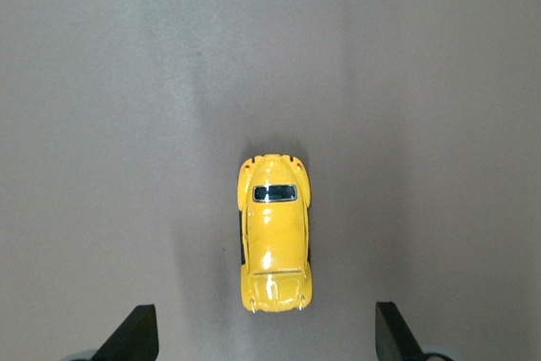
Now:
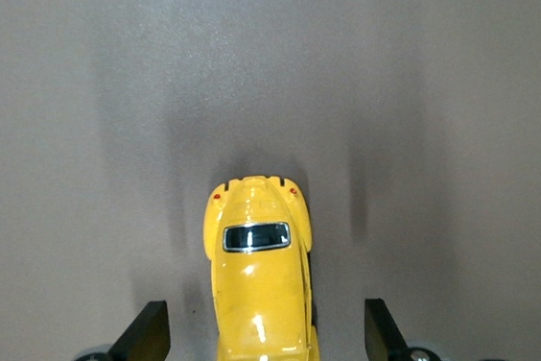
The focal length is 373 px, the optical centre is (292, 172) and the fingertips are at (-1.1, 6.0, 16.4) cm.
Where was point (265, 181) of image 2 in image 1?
[280, 158]
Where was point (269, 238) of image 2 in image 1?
[282, 194]
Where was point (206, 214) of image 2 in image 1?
[239, 178]
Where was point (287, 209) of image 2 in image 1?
[294, 177]
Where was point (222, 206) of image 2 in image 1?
[250, 173]
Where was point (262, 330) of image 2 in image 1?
[275, 256]
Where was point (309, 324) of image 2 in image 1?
[306, 256]
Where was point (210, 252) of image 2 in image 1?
[242, 202]
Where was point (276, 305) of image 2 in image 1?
[286, 237]
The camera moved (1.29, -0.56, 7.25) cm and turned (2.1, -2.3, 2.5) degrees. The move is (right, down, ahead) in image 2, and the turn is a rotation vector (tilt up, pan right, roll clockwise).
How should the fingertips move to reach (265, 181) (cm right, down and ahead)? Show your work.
Same point in image 1: (280, 158)
Lens distortion: small
Without the rotation = (280, 158) rotated by (-2.1, 2.3, -2.5) degrees = (295, 172)
Disparity in x = 295 - 265 = 30 px
Pixels from centre = 295 - 292 = 3 px
Depth = (focal length · move right - pixels from centre · move ahead) / disparity = (373 · 1.29 - 3 · 7.25) / 30 = (481.17 - 21.75) / 30 = 459.42 / 30 = 15.3 cm
Right of the camera = (x - centre x) · depth / focal length = (265 - 292) · 15.3 / 373 = -1.1 cm
Down from the camera = (y - centre y) · depth / focal length = (181 - 172) · 15.3 / 373 = 0.4 cm
From the fingertips = (right, down, depth) - fingertips = (-1.1, 0.4, 15.3) - (-1.1, 6.0, 16.4) = (0.0, -5.6, -1.1) cm
Between the fingers? no
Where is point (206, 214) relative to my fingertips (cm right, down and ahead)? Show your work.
Same point in image 1: (239, 178)
Lens distortion: small
Without the rotation = (239, 178) rotated by (-2.1, 2.3, -2.5) degrees = (255, 194)
Disparity in x = 255 - 206 = 49 px
Pixels from centre = 255 - 292 = -37 px
Depth = (focal length · move right - pixels from centre · move ahead) / disparity = (373 · 1.29 - (-37) · 7.25) / 49 = (481.17 - (-268.25)) / 49 = 749.42 / 49 = 15.3 cm
Right of the camera = (x - centre x) · depth / focal length = (206 - 292) · 15.3 / 373 = -3.5 cm
Down from the camera = (y - centre y) · depth / focal length = (214 - 172) · 15.3 / 373 = 1.7 cm
From the fingertips = (right, down, depth) - fingertips = (-3.5, 1.7, 15.3) - (-1.1, 6.0, 16.4) = (-2.4, -4.3, -1.1) cm
Between the fingers? no
